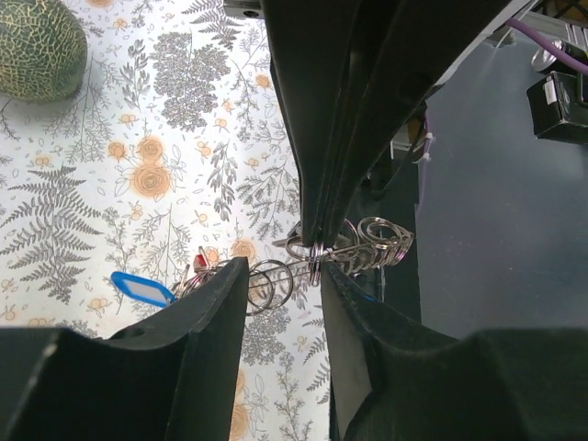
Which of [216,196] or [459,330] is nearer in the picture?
[216,196]

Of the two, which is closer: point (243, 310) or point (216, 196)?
point (243, 310)

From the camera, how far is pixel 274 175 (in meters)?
0.479

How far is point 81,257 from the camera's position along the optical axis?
15.53 inches

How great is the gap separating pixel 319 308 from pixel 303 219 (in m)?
0.326

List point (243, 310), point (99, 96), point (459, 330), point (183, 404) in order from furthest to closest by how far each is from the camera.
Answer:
point (459, 330), point (99, 96), point (243, 310), point (183, 404)

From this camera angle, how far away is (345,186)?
0.123m

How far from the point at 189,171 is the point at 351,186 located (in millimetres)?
363

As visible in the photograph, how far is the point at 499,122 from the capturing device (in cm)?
61.0

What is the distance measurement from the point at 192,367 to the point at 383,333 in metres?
0.038

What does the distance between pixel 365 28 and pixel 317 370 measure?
1.334 ft

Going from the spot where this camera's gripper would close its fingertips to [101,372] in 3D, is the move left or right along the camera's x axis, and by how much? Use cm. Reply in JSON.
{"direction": "left", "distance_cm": 2.0}

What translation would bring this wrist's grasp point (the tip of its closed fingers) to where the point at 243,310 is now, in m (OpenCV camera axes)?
(-0.015, 0.015, -0.014)

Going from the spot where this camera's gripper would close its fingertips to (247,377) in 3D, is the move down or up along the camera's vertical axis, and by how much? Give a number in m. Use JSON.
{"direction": "down", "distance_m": 0.154}

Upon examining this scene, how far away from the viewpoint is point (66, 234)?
397mm

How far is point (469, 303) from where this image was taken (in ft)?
1.647

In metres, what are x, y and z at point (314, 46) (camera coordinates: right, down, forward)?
(0.006, -0.041, 0.083)

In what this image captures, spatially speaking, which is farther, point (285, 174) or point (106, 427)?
point (285, 174)

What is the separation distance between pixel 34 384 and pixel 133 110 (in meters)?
0.485

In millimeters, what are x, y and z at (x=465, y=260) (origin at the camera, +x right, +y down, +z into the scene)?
(259, 53, 519)

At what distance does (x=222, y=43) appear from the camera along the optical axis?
20.29 inches

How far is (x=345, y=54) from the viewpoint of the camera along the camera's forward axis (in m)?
0.084

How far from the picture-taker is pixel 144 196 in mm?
430

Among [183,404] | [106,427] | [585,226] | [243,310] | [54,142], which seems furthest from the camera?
[585,226]

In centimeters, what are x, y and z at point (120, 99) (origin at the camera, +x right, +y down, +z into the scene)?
(-21.1, -15.8, 45.5)

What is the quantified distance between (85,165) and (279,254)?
0.254 metres

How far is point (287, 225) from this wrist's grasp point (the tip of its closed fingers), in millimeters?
316
